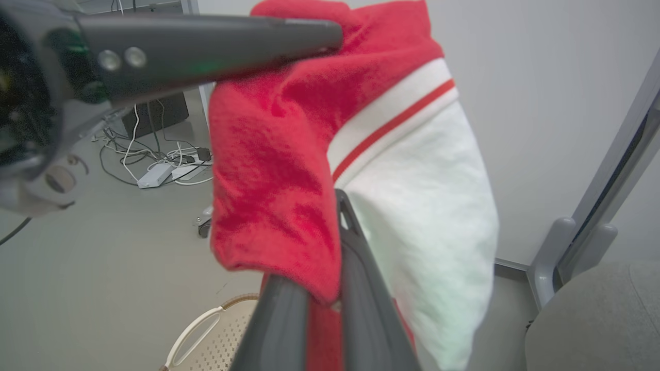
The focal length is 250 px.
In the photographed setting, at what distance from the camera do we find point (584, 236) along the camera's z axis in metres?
0.543

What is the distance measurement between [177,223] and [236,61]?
0.969 metres

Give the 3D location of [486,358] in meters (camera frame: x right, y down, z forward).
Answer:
(0.334, 0.371, 0.512)

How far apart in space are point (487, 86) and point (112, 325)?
973mm

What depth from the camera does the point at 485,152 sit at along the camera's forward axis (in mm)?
540

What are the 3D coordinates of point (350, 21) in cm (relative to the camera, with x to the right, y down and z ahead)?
(0.8, -6.0, 9.3)

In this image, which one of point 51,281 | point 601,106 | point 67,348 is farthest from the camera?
point 51,281

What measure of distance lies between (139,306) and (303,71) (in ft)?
2.554

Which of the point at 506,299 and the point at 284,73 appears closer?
the point at 284,73

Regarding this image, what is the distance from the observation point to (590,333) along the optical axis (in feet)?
0.939

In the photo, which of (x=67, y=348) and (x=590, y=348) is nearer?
(x=590, y=348)

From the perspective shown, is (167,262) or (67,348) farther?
(167,262)

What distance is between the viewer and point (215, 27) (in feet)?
0.233

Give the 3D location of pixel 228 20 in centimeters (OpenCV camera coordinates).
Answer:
(-2.9, -4.8, 7.3)

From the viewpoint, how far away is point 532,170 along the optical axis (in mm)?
520

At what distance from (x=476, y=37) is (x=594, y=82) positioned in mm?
217

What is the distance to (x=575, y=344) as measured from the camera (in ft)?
0.983

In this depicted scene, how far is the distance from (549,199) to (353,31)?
2.140 feet

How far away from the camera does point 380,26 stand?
93 mm

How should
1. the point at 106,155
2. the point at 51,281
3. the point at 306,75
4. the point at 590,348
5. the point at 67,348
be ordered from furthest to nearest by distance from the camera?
the point at 106,155 → the point at 51,281 → the point at 67,348 → the point at 590,348 → the point at 306,75

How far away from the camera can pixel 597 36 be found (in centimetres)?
38.4

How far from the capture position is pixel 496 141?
0.522m

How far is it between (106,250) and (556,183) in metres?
1.225
